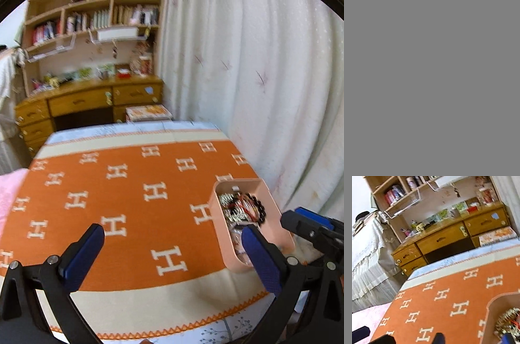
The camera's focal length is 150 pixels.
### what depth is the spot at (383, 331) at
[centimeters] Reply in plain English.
The z-distance from the camera to the spot at (383, 331) is 48.0 cm.

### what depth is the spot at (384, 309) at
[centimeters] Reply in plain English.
The z-distance from the camera to the spot at (384, 309) is 96.1 cm.

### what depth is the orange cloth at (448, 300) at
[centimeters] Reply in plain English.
The z-distance from the camera to the orange cloth at (448, 300) is 41.0 cm.

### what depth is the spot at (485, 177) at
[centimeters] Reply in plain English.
The z-distance from the camera to the spot at (485, 177) is 127.3 cm.

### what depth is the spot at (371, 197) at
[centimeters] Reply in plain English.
The z-distance from the camera to the spot at (371, 197) is 152.5 cm.

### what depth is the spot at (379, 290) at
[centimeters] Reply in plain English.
The z-distance from the camera to the spot at (379, 290) is 173.6 cm.

